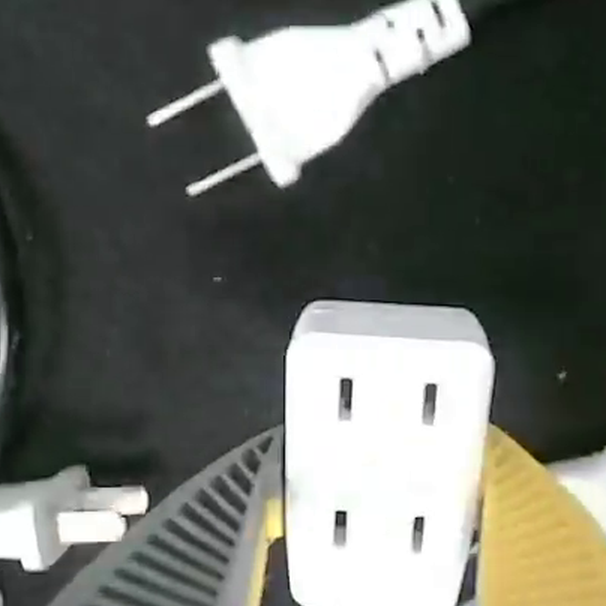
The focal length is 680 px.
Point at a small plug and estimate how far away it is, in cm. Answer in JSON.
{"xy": [15, 515], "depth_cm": 13.5}
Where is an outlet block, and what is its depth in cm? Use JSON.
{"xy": [390, 470], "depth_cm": 11.0}
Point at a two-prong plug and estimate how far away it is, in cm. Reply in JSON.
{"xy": [315, 95], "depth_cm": 11.5}
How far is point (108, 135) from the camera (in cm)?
12.4
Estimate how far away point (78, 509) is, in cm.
14.4
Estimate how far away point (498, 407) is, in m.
0.150
